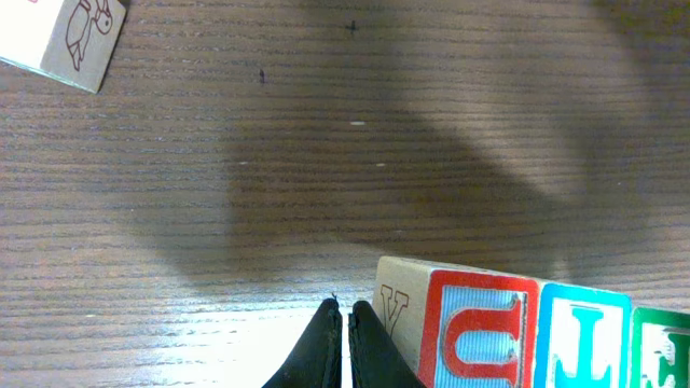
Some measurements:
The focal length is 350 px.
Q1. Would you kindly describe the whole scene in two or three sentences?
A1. A brown wood-grain surface fills most of the view, with soft shadows and a bright reflection on it. A row of letter blocks with red, blue and green faces sits at the lower right, and another pale block with a line drawing of an animal is at the upper left. A dark, pointed object, probably part of the gripper, pokes in at the bottom edge.

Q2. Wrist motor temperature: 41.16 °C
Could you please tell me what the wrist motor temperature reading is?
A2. The wrist motor temperature is 41.16 °C.

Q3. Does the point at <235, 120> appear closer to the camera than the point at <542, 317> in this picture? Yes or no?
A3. no

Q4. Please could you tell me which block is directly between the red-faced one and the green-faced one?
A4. The blue-faced block is between them.

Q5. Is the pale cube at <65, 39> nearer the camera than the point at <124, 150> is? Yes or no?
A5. yes

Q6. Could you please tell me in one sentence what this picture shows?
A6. The picture shows several wooden toy blocks with letters and a drawing on them, resting on a brown wood-grain surface.

